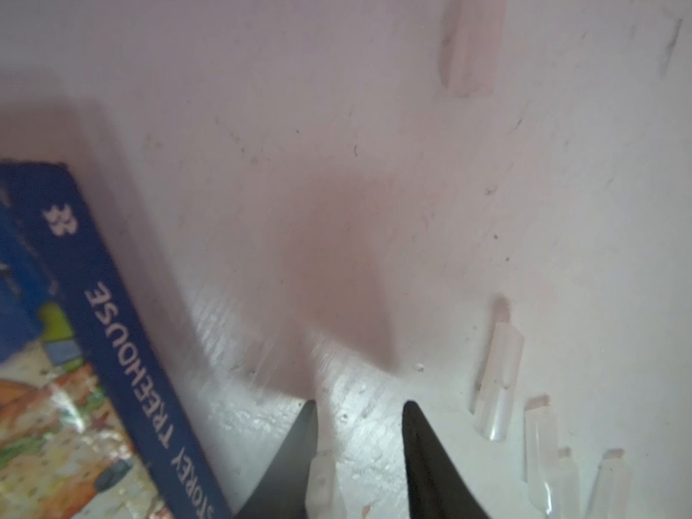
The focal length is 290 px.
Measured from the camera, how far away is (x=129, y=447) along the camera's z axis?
0.07 metres

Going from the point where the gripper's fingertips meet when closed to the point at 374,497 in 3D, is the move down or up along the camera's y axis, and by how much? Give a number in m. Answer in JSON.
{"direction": "down", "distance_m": 0.042}

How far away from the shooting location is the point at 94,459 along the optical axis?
71mm

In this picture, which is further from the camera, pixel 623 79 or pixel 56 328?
pixel 623 79

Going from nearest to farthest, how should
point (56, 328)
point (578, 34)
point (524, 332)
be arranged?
point (56, 328) → point (578, 34) → point (524, 332)

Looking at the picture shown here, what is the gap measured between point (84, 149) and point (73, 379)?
5.3 cm

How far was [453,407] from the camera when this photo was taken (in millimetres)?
115

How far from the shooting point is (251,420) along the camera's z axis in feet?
0.34

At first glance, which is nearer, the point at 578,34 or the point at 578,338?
the point at 578,34

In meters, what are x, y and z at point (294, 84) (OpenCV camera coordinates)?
(-0.014, -0.046, 0.081)

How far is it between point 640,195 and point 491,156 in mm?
67

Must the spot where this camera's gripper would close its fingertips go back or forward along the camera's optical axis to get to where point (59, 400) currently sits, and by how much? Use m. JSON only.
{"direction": "back", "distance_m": 0.029}

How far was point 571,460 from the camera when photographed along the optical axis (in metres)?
0.13

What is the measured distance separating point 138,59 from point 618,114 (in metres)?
0.15

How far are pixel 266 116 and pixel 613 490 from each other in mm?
225

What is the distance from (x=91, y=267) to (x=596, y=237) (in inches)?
6.41

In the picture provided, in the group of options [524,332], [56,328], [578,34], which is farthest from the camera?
[524,332]

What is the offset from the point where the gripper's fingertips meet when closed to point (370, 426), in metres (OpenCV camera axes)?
(0.005, 0.010, 0.015)

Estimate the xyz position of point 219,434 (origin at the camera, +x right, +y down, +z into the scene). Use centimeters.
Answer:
(-4.3, 5.6, 10.2)

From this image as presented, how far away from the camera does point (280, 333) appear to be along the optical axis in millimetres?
97

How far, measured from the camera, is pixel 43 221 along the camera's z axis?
0.212 ft

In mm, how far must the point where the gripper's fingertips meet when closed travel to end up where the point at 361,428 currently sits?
19

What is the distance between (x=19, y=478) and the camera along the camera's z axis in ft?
0.23

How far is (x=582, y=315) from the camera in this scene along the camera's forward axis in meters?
0.11

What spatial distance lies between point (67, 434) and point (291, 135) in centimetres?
8.6

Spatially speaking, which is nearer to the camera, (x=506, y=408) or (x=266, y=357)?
(x=266, y=357)

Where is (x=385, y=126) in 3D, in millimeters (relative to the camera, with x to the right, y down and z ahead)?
(12, -38, 87)
